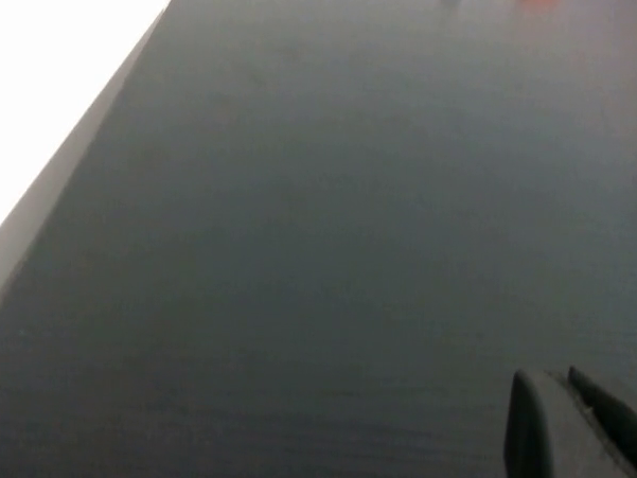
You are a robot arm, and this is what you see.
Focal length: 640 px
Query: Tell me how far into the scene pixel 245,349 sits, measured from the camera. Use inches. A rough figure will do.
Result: Approximately 8 inches
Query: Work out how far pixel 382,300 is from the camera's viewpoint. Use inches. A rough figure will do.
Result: Approximately 8 inches
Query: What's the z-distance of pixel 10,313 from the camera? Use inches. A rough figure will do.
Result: Approximately 8 inches
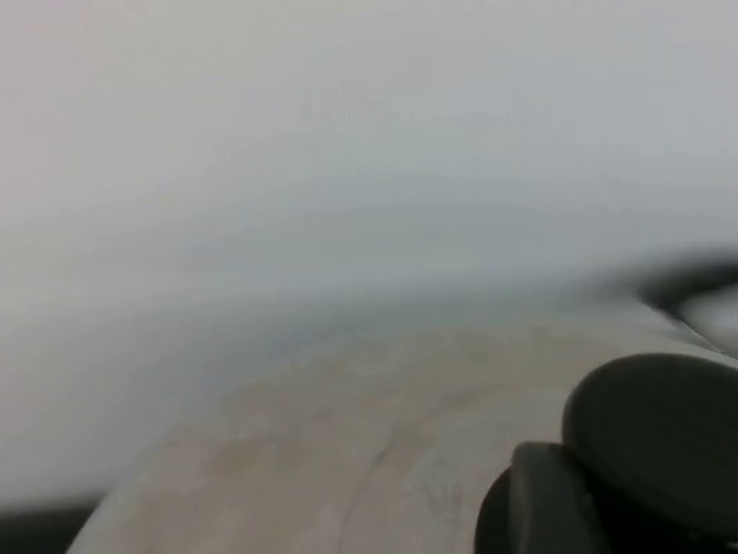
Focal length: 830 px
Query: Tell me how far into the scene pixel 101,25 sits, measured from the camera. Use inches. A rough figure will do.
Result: Approximately 12 inches
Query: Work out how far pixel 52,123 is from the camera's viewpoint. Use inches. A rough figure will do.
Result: Approximately 13 inches
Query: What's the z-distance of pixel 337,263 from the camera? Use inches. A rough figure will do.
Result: Approximately 15 inches
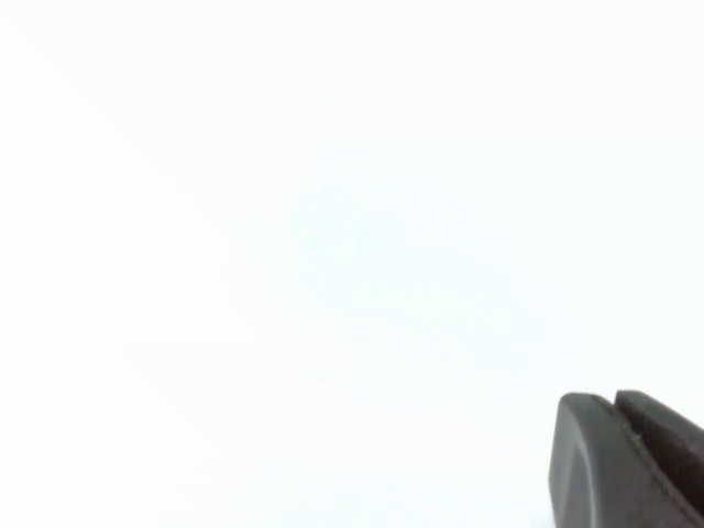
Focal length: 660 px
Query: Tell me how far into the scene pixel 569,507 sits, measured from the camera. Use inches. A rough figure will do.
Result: Approximately 4 inches
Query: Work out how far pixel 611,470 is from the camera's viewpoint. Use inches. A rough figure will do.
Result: Approximately 3 inches
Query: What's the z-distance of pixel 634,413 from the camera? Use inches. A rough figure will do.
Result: Approximately 4 inches
